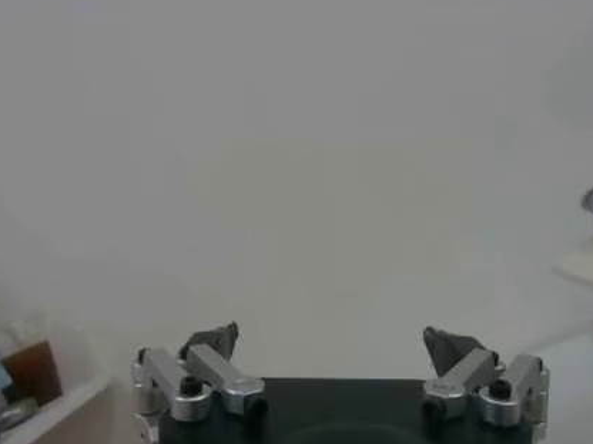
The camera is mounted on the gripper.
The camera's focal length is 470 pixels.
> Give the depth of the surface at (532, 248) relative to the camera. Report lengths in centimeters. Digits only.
62.8
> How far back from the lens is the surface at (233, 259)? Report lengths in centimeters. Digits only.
67.4
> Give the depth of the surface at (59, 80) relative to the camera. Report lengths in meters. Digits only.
0.683
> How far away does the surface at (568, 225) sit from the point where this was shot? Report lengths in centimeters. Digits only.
62.1
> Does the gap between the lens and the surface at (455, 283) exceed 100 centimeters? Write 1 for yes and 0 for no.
0
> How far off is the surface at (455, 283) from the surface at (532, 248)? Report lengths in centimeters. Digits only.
11.5
